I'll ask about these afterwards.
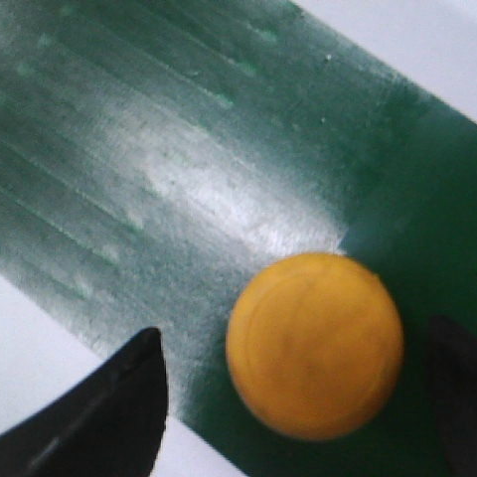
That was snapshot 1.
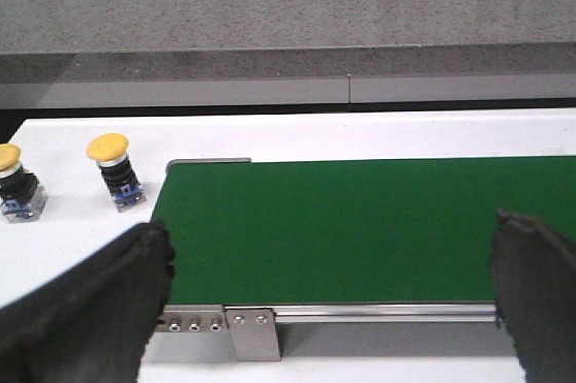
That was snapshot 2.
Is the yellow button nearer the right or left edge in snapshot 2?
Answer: left
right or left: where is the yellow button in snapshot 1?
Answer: right
